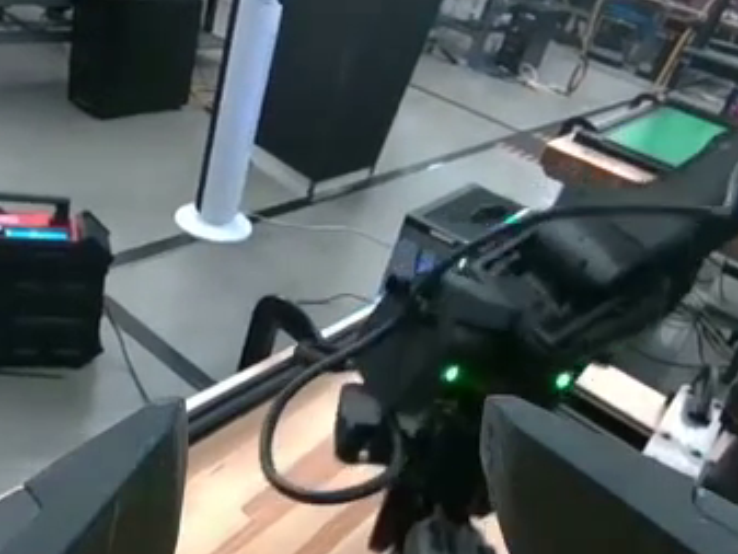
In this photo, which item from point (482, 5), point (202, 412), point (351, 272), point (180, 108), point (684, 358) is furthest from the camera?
point (482, 5)

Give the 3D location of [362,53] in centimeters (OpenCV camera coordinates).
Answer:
(-4.2, -99.2, 322.3)

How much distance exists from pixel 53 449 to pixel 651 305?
63.61 inches

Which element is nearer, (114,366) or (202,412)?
(202,412)

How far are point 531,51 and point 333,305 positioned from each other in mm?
4045

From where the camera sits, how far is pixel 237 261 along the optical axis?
2.680 m

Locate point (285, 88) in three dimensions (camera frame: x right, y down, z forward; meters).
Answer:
(-0.402, -0.884, 3.357)

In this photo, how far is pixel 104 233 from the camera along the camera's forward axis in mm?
1752

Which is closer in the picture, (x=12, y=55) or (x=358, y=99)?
(x=358, y=99)

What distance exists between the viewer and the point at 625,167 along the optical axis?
5.919ft

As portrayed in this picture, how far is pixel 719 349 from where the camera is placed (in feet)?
8.419

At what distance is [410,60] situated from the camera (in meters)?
3.523

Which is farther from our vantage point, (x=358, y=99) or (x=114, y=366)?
(x=358, y=99)

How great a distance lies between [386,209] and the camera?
3469 mm

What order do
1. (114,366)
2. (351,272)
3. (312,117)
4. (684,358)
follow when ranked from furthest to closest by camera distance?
(312,117) > (351,272) > (684,358) > (114,366)

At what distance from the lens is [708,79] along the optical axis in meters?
3.217

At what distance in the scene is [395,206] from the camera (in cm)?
352.8

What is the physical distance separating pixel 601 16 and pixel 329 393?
5.576 meters

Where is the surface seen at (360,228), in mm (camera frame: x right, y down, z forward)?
(-51, -214, 3219)

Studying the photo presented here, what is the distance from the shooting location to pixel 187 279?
97.54 inches

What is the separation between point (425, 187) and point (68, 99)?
1.963 metres

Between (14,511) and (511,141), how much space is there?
5.118 meters

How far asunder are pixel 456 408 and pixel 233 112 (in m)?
2.370
